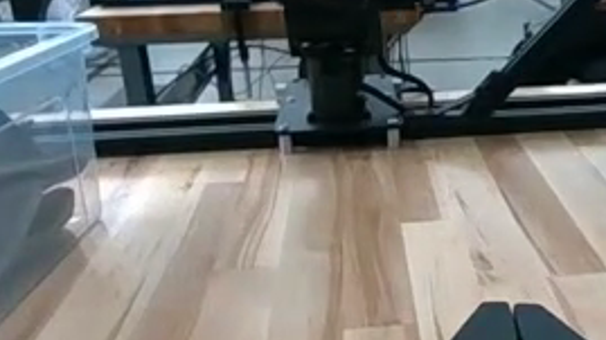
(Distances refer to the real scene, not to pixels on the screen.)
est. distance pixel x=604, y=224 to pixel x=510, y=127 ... 24 cm
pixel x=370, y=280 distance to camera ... 48 cm
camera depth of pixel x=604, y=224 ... 52 cm
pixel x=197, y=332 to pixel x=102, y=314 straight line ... 7 cm
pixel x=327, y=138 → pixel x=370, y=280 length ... 29 cm
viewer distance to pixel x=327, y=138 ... 75 cm
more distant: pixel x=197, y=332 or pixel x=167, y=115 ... Pixel x=167, y=115
